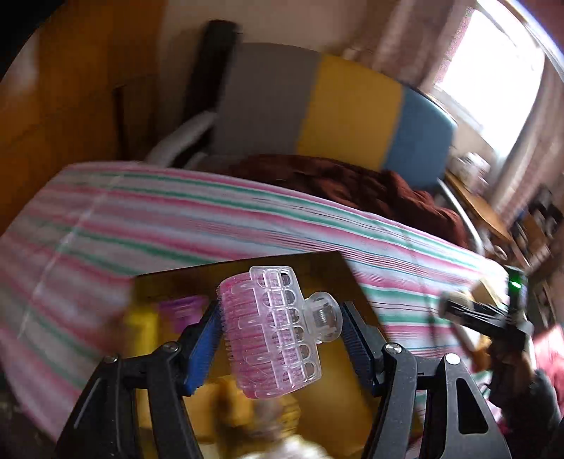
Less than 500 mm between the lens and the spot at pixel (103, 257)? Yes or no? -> yes
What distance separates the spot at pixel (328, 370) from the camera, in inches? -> 9 in
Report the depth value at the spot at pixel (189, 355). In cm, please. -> 7 cm
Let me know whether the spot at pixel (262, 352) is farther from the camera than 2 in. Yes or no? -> yes
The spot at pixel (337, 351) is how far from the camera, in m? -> 0.25 m
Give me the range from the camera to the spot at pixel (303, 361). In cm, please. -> 9 cm
